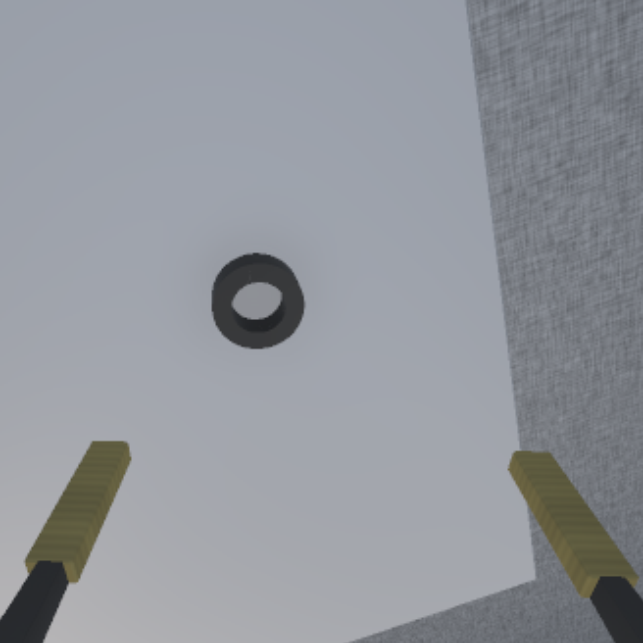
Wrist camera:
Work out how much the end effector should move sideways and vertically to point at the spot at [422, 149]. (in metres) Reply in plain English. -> Translate 0.064 meters to the right and 0.063 meters up.
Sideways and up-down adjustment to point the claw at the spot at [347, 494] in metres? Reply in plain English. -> Slide 0.040 meters to the right and 0.198 meters down.
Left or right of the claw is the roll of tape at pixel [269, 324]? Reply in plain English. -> The answer is left.
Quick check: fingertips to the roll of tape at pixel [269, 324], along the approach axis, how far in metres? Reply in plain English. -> About 0.160 meters.
